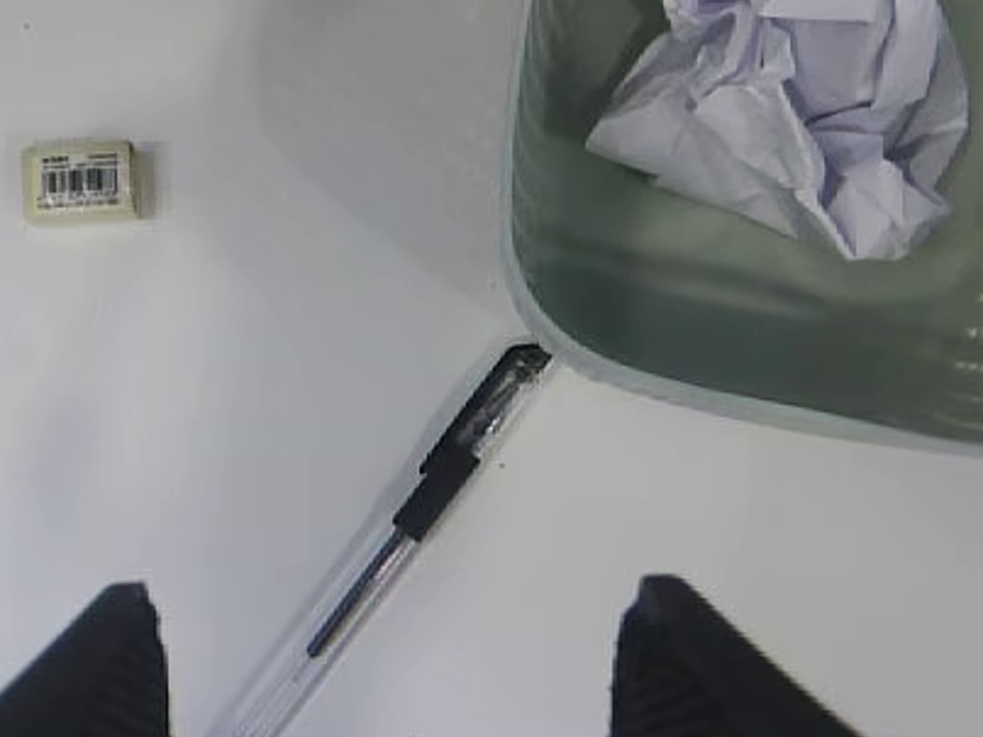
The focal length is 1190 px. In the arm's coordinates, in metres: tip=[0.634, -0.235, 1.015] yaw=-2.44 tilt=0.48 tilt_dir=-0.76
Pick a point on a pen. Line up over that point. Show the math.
Pen: pixel (450, 469)
Going straight down, the gripper lands at: (411, 489)
Gap right in the picture ≈ 0.012 m
Gap up in the picture ≈ 0.006 m
Picture right, in the arm's axes = (cos(yaw), sin(yaw)) = (cos(-2.44), sin(-2.44)) = (-0.764, -0.645)
Picture up, in the arm's axes = (-sin(yaw), cos(yaw)) = (0.645, -0.764)
Move = gap right * picture right + gap up * picture up = 0.012 * (-0.764, -0.645) + 0.006 * (0.645, -0.764) = (-0.005, -0.012) m
Goal = tip + move = (0.634, -0.235) + (-0.005, -0.012) = (0.629, -0.247) m
Length of the move = sqrt((-0.005)^2 + (-0.012)^2) = 0.013 m
Lined up already (within 0.02 m)? 0.013 < 0.02, so yes
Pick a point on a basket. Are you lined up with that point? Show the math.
Basket: pixel (754, 350)
Going straight down, the gripper lands at: (411, 489)
Gap right in the picture ≈ 0.101 m
Gap up in the picture ≈ 0.040 m
Picture right, in the arm's axes = (cos(yaw), sin(yaw)) = (cos(-2.44), sin(-2.44)) = (-0.764, -0.645)
Picture up, in the arm's axes = (-sin(yaw), cos(yaw)) = (0.645, -0.764)
Move = gap right * picture right + gap up * picture up = 0.101 * (-0.764, -0.645) + 0.040 * (0.645, -0.764) = (-0.051, -0.096) m
Goal = tip + move = (0.634, -0.235) + (-0.051, -0.096) = (0.583, -0.331) m
Length of the move = sqrt((-0.051)^2 + (-0.096)^2) = 0.109 m
Lined up (within 0.02 m)? 0.109 >= 0.02, so no
